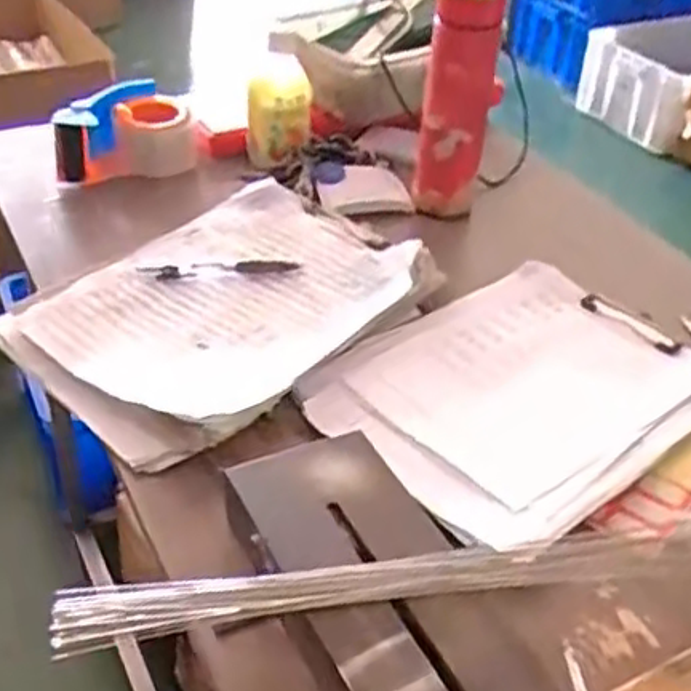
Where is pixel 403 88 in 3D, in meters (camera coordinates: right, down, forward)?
(0.063, -0.280, 0.994)

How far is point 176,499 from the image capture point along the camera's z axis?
25.07 inches

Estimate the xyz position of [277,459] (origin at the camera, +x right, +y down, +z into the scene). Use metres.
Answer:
(-0.044, 0.074, 0.582)

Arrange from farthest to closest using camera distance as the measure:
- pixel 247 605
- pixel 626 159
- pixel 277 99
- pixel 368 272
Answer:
pixel 626 159
pixel 277 99
pixel 368 272
pixel 247 605

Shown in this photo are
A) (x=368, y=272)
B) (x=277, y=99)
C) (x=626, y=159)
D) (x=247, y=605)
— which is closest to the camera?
(x=247, y=605)

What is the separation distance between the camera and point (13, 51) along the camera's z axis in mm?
1871

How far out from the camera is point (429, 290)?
0.768 meters

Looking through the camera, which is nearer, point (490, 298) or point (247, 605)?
point (247, 605)

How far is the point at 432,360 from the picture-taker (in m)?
0.707

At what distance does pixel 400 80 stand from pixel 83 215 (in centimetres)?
36.7

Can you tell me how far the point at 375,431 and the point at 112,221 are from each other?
448mm

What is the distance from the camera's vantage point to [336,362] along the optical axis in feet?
2.287

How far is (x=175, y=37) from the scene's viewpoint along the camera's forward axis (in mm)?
2279

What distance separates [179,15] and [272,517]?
1987 millimetres

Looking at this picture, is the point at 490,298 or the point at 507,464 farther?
the point at 490,298

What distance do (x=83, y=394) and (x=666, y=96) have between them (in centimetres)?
187.4

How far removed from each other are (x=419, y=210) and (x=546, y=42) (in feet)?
5.537

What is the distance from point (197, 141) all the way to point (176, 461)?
17.33 inches

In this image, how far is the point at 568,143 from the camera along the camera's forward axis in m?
2.110

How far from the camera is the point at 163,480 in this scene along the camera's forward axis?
2.070 ft

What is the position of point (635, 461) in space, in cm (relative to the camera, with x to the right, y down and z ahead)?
(20.5, 8.2, 64.4)

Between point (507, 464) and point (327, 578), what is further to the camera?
point (507, 464)

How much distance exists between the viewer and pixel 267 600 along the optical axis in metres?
0.486
